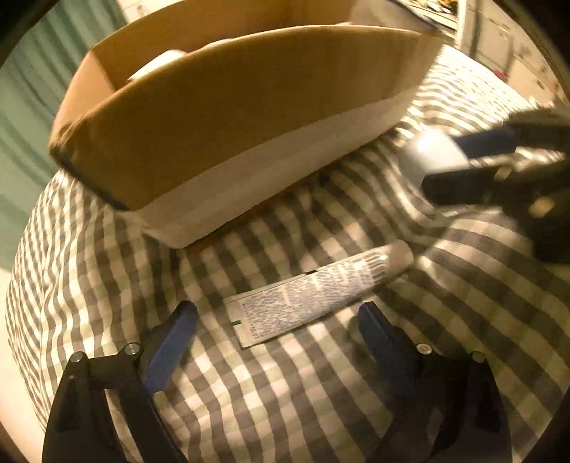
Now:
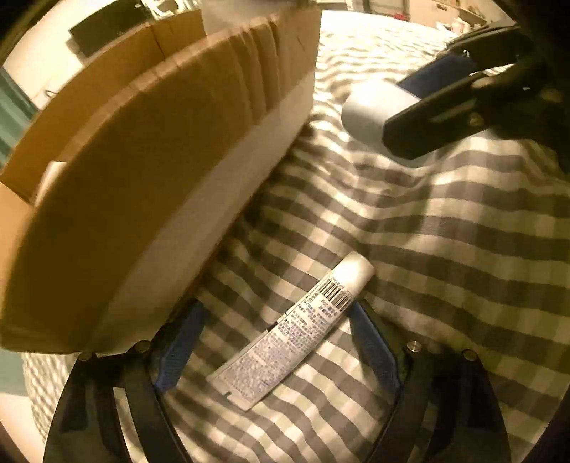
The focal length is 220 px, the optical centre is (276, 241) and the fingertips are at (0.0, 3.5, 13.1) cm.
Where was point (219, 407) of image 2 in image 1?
[221, 334]
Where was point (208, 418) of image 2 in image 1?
[204, 340]
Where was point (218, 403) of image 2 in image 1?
[222, 329]
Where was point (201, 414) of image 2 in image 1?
[201, 331]
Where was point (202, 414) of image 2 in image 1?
[202, 333]
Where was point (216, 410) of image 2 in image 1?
[215, 336]
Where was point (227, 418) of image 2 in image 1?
[222, 349]
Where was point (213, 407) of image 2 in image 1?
[215, 332]
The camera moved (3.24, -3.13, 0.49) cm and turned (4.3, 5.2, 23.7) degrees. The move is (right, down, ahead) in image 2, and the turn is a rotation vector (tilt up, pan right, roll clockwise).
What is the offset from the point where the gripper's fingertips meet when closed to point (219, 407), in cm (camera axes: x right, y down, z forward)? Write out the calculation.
Match in image 1: (221, 334)
Lens distortion: too large to triangulate
Depth by eye ≈ 11.5 cm
Right of the camera ≈ -3.9 cm
Down from the camera ≈ 11.3 cm
From the fingertips = (right, down, depth) - fingertips = (-3.9, 11.3, 11.5) - (0.0, 3.5, 13.1) = (-3.9, 7.8, -1.6) cm
Between the fingers? no
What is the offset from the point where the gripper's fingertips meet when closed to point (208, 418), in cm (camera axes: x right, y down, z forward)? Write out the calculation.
Match in image 1: (204, 340)
Lens distortion: too large to triangulate
Depth by eye ≈ 11.2 cm
Right of the camera ≈ -4.8 cm
Down from the camera ≈ 12.5 cm
From the fingertips = (right, down, depth) - fingertips = (-4.8, 12.5, 11.2) - (0.0, 3.5, 13.1) = (-4.8, 9.0, -1.9) cm
Between the fingers? no
